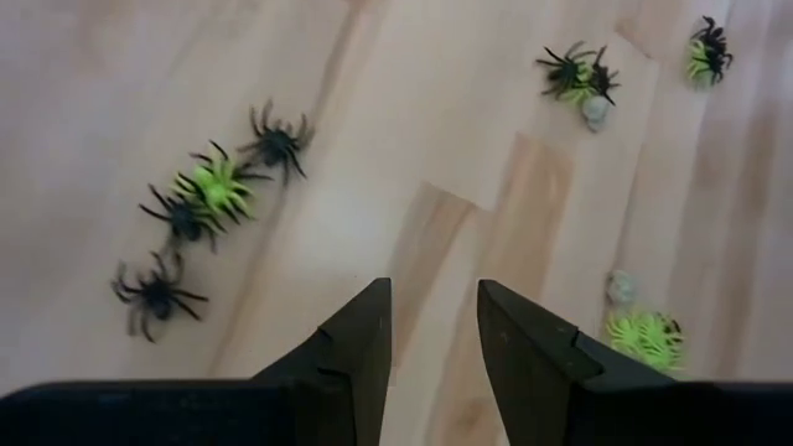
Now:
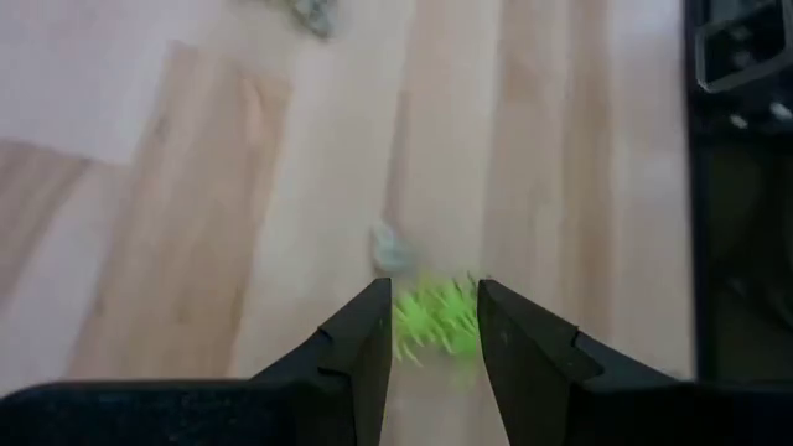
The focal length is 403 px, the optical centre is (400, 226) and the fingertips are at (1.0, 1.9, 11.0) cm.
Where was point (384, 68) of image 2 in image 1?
[627, 157]
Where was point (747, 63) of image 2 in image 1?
out of view
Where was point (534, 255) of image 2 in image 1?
[700, 307]
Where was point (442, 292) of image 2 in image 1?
[647, 324]
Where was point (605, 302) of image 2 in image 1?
[740, 349]
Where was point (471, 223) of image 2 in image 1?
[666, 277]
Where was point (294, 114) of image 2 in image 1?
[574, 186]
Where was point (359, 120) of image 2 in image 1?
[609, 194]
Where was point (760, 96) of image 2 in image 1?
out of view
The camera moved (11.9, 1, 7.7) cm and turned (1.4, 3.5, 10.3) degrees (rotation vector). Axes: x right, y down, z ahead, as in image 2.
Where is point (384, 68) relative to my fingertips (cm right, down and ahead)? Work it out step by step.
Same point in image 1: (627, 157)
Lens distortion: small
With the camera's turn undone = (627, 157) rotated by (-1.4, -3.5, -10.3) degrees = (580, 133)
Disparity in x = 580 - 384 = 196 px
Pixels from centre = 580 - 400 = 180 px
Depth = (focal length * move right - pixels from centre * move ahead) / disparity = (403 * 11.9 - 180 * 7.7) / 196 = (4795.7 - 1386) / 196 = 3409.7 / 196 = 17.4 cm
Right of the camera = (x - centre x) * depth / focal length = (384 - 400) * 17.4 / 403 = -0.7 cm
Down from the camera = (y - centre y) * depth / focal length = (68 - 226) * 17.4 / 403 = -6.8 cm
From the fingertips = (right, down, depth) - fingertips = (-0.7, -6.8, 17.4) - (1.0, 1.9, 11.0) = (-1.7, -8.7, 6.4) cm
Between the fingers? no
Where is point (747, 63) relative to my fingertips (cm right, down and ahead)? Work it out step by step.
Same point in image 1: out of view, so can't triangulate
Estimated depth ≈ 22.2 cm
Right of the camera ≈ 19.4 cm
Down from the camera ≈ -9.1 cm
From the fingertips = (right, down, depth) - fingertips = (19.4, -9.1, 22.2) - (1.0, 1.9, 11.0) = (18.4, -11.0, 11.2) cm
Between the fingers? no
